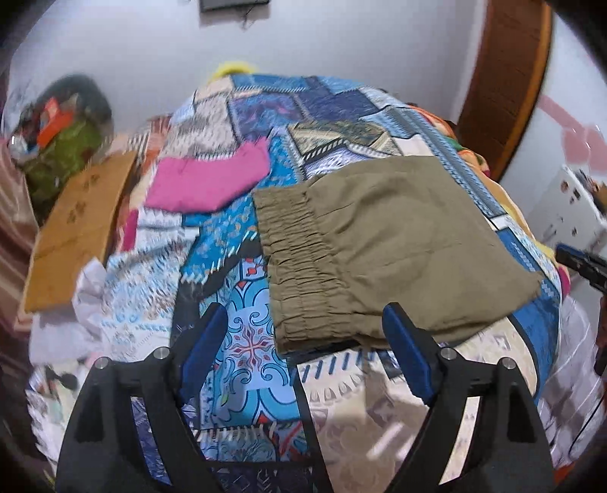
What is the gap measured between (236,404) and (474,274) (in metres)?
0.243

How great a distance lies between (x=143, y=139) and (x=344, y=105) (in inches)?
29.07

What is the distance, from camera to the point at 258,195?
0.240m

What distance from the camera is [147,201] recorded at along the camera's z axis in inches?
13.42

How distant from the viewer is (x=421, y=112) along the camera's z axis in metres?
0.554

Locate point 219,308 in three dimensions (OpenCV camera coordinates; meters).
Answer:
(-0.039, 0.030, 0.100)

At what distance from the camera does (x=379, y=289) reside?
0.168 m

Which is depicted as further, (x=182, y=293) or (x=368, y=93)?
(x=368, y=93)

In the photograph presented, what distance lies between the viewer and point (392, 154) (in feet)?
1.408

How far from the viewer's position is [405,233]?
209mm

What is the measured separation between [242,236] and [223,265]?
0.042 metres

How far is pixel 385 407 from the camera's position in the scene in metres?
0.118

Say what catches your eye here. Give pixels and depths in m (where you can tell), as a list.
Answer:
- patterned blue bedspread (243, 379): 0.154 m
- pink garment (205, 182): 0.399 m
- cardboard box (76, 231)

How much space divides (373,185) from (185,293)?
26.0 centimetres

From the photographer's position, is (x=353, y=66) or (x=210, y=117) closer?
(x=210, y=117)

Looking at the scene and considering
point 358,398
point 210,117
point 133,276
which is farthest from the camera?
point 210,117

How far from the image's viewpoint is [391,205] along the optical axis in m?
0.233

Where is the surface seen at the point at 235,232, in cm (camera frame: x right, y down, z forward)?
(-8.8, -1.5, 28.9)
